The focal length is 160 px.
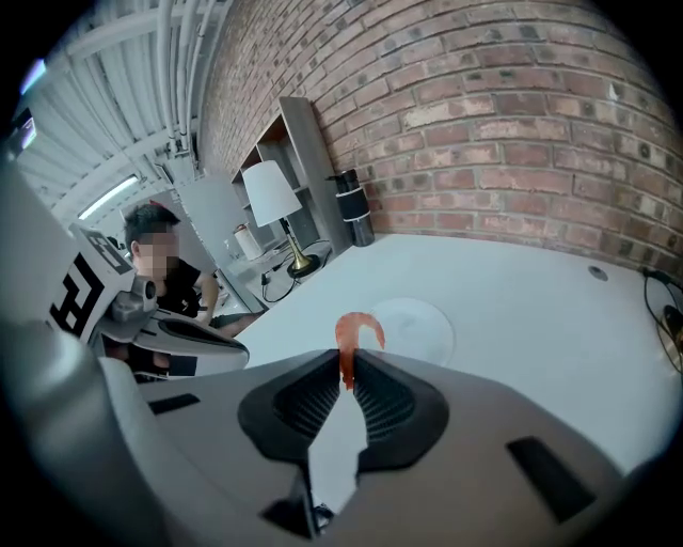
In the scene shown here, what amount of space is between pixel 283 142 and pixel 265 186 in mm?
400

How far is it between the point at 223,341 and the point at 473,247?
52.5 cm

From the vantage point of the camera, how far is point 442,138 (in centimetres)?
29.6

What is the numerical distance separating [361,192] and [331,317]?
366 mm

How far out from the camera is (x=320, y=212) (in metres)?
0.548

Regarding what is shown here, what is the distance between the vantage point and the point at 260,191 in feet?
1.326

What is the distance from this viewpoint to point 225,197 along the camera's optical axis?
119.3cm

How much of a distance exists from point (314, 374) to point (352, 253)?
1.537ft

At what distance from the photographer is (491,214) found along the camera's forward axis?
0.320m

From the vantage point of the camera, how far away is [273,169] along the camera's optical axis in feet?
1.321

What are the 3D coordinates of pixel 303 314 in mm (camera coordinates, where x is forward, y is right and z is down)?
(345, -96, 94)

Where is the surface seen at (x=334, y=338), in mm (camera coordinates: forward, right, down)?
(269, -22, 115)

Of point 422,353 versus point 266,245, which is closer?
point 422,353

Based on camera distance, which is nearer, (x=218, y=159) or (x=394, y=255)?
(x=394, y=255)

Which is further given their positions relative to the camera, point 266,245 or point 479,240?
point 266,245

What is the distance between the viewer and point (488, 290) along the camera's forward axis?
24.3 cm

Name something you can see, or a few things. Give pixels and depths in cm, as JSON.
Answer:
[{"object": "orange-pink shrimp", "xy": [354, 334], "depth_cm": 12.3}, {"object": "plate", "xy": [411, 325], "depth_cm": 24.0}]

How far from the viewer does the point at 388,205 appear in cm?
51.5
